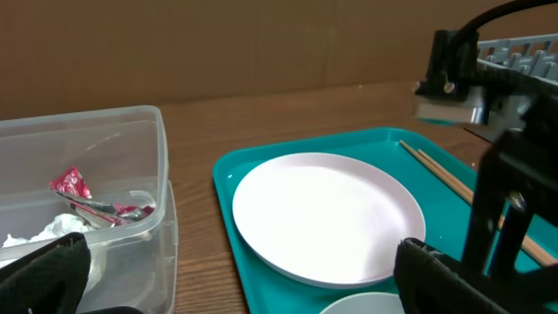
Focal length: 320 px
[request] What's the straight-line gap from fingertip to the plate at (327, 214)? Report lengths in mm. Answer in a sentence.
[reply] I'd put it at 262 mm.
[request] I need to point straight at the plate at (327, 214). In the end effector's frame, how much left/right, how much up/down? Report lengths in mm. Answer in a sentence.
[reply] It's 88 mm to the right and 149 mm down in the gripper's frame.
